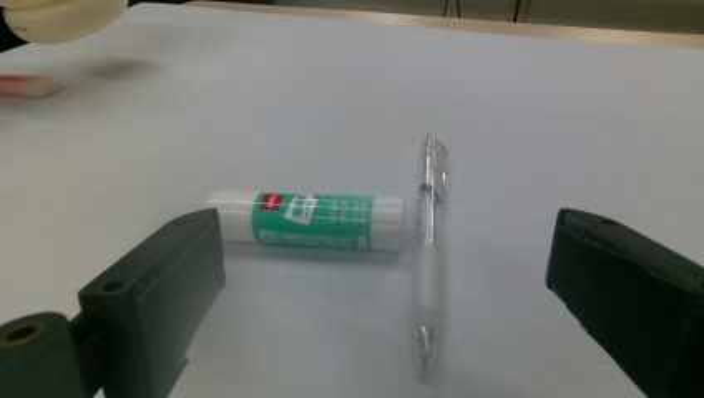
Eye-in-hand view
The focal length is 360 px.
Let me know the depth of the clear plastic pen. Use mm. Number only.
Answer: 168
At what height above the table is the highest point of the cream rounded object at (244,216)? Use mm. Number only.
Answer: 24
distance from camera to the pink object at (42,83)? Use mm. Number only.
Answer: 344
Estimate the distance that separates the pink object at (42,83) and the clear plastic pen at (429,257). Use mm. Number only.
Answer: 402
